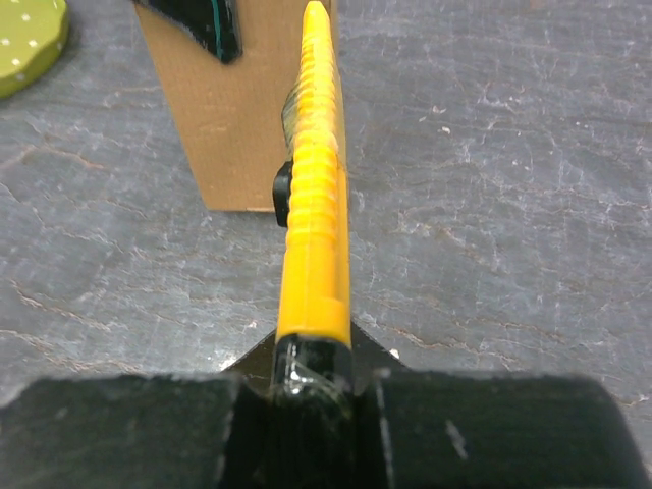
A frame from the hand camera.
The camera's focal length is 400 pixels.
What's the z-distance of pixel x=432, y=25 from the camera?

Roughly 0.415 metres

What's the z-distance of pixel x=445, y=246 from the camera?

Roughly 0.300 metres

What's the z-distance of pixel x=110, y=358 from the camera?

Roughly 0.269 metres

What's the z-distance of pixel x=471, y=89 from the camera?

Roughly 0.373 metres

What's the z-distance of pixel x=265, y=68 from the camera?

Roughly 0.209 metres

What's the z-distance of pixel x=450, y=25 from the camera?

Roughly 0.414 metres

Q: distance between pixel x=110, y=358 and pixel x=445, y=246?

Roughly 0.251 metres

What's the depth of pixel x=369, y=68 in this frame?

Roughly 0.388 metres

